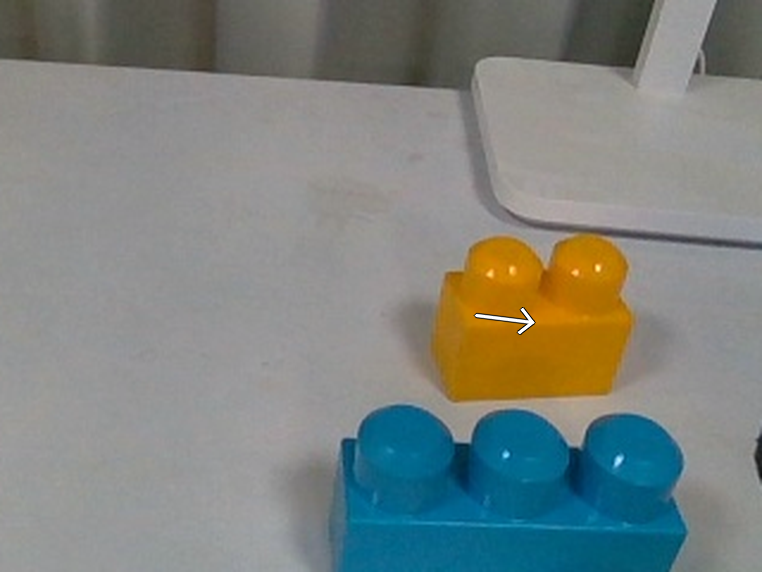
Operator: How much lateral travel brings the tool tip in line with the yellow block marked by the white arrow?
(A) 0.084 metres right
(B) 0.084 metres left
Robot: A
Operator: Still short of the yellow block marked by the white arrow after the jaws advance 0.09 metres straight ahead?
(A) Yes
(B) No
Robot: A
